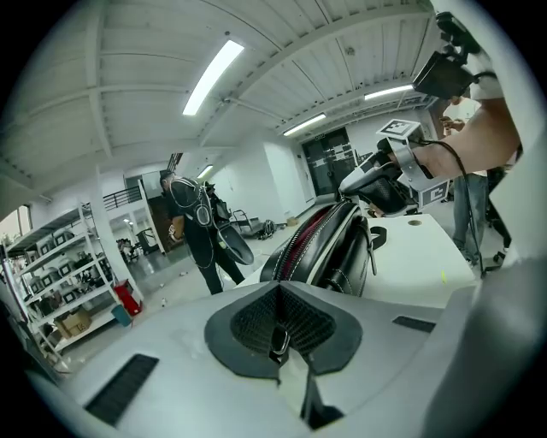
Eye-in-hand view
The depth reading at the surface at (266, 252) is 2.38 m.
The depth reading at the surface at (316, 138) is 4.25 m.
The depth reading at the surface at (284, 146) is 3.77 m.
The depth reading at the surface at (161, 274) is 2.37 m.
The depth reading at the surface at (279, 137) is 3.66 m.
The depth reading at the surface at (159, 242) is 3.48 m.
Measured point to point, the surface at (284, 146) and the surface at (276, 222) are 2.45 m apart.
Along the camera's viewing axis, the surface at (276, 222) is 3.72 m out.
